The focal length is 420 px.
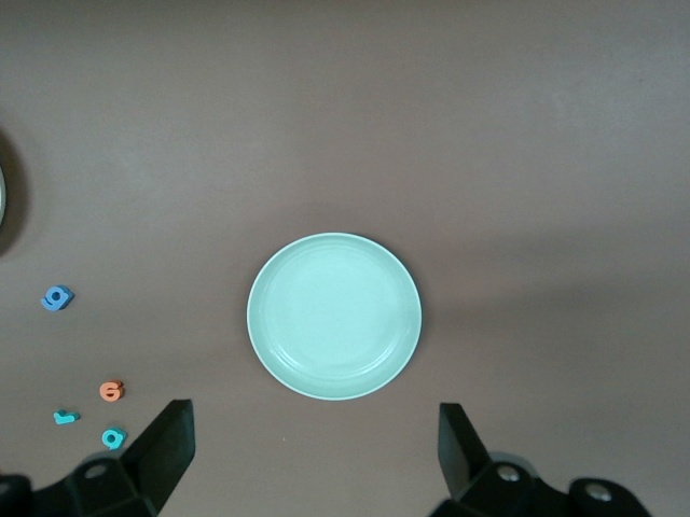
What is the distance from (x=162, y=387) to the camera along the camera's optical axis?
52.4cm

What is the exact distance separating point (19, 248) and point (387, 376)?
1.532 feet

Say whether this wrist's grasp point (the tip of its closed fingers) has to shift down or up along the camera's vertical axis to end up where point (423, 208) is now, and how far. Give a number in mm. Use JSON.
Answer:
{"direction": "up", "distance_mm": 119}

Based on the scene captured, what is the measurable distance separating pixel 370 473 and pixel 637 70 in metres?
0.566

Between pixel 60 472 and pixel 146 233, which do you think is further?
pixel 60 472

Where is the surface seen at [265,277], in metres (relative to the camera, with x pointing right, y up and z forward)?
(-0.093, -0.020, 0.477)

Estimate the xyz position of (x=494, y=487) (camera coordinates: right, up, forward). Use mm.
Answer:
(35, -55, 99)

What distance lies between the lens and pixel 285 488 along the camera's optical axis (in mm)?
544

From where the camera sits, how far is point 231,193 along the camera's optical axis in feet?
1.575

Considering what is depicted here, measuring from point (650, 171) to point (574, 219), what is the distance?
0.318 ft

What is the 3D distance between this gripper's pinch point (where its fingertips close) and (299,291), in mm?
333

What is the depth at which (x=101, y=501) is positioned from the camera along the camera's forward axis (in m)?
0.095

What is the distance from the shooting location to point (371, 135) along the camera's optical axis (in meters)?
0.465

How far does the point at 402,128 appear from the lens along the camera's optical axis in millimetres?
463

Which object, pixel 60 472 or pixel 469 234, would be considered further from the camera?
pixel 60 472

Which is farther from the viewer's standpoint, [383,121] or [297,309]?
[297,309]

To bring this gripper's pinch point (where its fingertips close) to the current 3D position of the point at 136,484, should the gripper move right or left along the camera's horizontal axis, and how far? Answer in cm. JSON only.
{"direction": "left", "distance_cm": 4.6}

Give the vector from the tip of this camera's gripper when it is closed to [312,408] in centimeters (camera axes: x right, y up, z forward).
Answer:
(-3.4, -12.7, 36.0)

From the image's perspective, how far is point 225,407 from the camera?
0.527m

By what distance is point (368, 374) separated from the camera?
502mm

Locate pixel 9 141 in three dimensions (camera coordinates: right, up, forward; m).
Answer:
(-0.390, 0.137, 0.476)

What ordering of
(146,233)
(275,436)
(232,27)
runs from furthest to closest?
(275,436), (146,233), (232,27)

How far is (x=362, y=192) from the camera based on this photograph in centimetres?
47.6

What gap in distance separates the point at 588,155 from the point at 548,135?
5.1 cm

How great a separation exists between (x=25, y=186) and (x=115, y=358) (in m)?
0.229

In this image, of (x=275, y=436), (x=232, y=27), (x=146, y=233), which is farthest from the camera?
(x=275, y=436)

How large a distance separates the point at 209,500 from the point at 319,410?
7.85 inches
